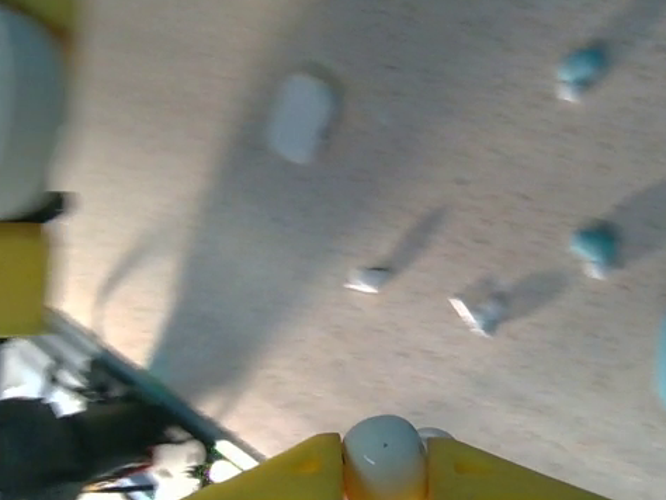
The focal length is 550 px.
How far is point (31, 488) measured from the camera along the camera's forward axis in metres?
0.435

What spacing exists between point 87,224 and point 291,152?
31.6 cm

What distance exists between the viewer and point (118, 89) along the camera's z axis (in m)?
0.557

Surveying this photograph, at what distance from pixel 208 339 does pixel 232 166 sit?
151 mm

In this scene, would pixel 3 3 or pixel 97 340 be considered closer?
pixel 3 3

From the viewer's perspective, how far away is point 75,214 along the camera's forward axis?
623mm

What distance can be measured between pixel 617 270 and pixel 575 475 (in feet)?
0.385

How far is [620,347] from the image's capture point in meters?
0.274

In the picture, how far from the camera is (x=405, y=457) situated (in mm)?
81

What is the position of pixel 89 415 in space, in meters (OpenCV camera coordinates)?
(-0.214, 0.146, 0.499)

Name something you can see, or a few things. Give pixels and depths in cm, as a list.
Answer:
- bud [382, 465]: 8.1 cm

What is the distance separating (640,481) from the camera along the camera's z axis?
0.270 meters

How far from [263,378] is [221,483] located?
0.382m

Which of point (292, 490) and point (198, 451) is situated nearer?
point (292, 490)

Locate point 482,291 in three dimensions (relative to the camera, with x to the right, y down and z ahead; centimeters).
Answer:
(9.0, 2.5, 32.3)

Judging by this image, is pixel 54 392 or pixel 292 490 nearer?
pixel 292 490

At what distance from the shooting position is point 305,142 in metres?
0.386

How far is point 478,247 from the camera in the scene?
0.323 m
